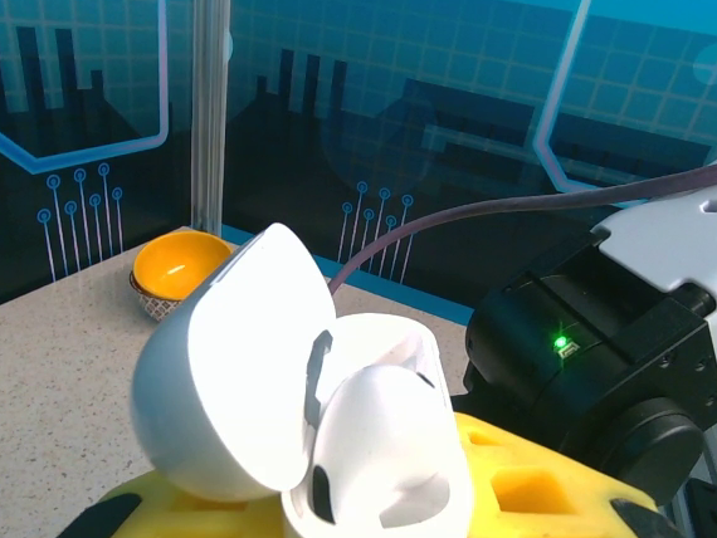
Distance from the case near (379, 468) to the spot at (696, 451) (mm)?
148 mm
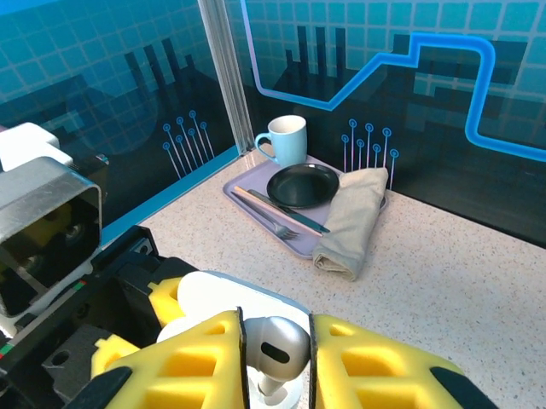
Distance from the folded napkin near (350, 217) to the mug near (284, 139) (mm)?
232 mm
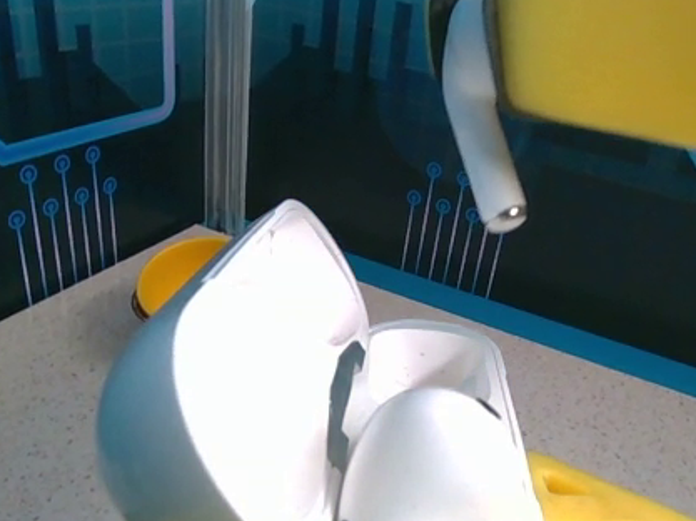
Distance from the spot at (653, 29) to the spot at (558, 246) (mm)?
659 mm
